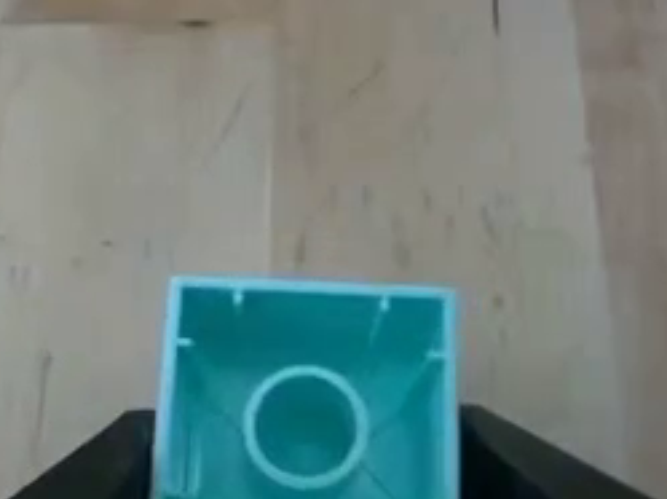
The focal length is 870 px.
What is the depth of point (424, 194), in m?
0.12
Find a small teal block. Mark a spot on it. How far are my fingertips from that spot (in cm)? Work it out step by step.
Where the fingertips would meet: pixel (307, 442), depth ≈ 11.0 cm
Small teal block: pixel (306, 435), depth ≈ 9.8 cm
Forward = object depth - fingertip depth = 9.8 - 11.0 = -1.2 cm
Right of the fingertips ≈ -0.1 cm
Down from the fingertips ≈ -0.3 cm
Straight-line distance = sqrt(forward^2 + right^2 + down^2) = sqrt((-1.2)^2 + (-0.1)^2 + (-0.3)^2) = 1.2 cm
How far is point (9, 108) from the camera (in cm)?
13.4
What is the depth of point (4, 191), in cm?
12.8
